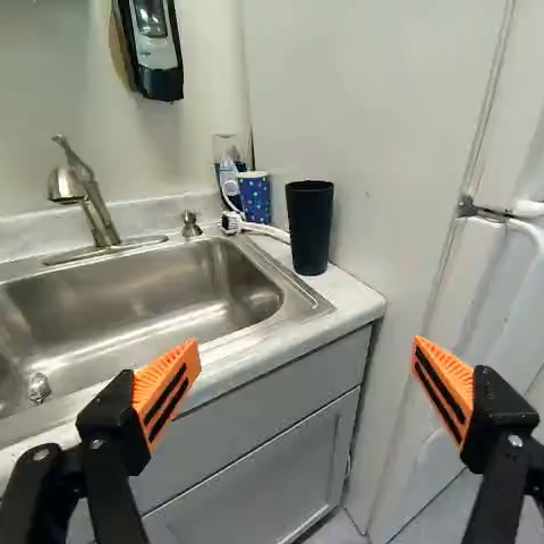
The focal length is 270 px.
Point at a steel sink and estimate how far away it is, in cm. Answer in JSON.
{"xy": [122, 297], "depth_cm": 64.7}
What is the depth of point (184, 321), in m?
0.708
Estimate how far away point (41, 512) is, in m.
0.083
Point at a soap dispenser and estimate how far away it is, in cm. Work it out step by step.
Position in the image: (149, 45)
Edge pixels: (126, 53), (179, 45)
Apparent size = sqrt((179 - 126)^2 + (53 - 45)^2) = 54 px
Real size ≈ 11.0 cm
Depth = focal length * real size / apparent size = 270 * 11.0 / 54 = 55.0 cm
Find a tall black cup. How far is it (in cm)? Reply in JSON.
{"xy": [309, 227], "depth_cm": 47.6}
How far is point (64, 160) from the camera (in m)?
0.609
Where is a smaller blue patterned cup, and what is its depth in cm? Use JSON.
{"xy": [256, 197], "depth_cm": 71.1}
